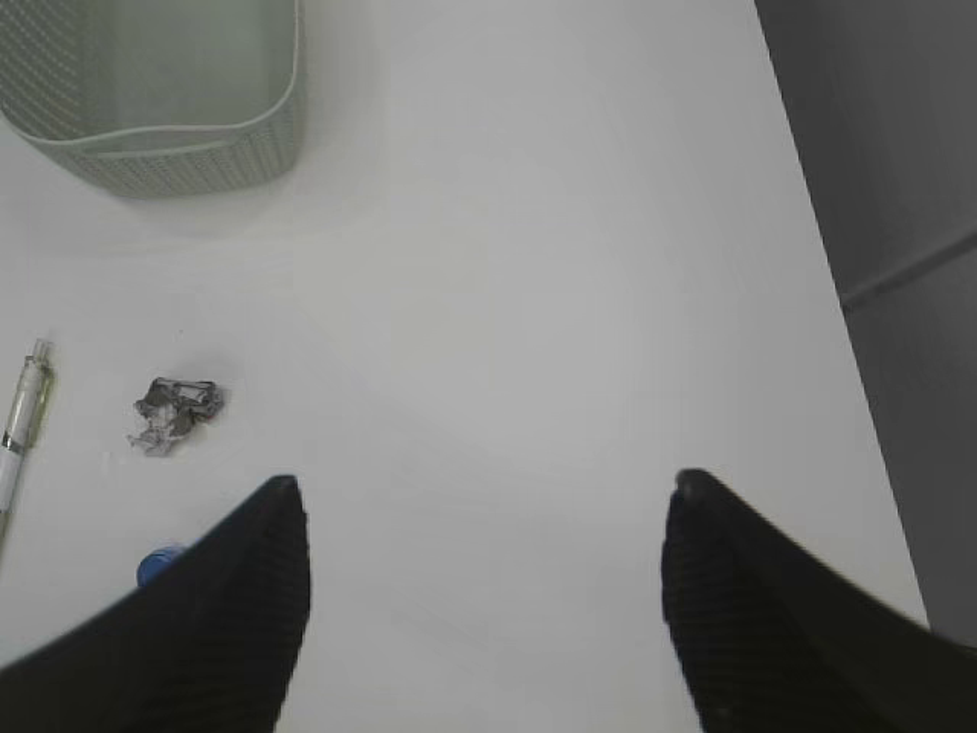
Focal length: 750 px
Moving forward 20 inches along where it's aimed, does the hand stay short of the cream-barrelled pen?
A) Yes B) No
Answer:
B) No
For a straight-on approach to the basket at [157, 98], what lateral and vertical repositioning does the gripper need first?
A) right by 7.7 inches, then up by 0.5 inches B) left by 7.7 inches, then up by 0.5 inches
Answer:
B) left by 7.7 inches, then up by 0.5 inches
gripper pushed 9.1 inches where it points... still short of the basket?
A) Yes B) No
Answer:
A) Yes
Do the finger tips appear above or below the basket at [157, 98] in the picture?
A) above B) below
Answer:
B) below
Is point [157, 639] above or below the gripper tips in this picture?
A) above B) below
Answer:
B) below
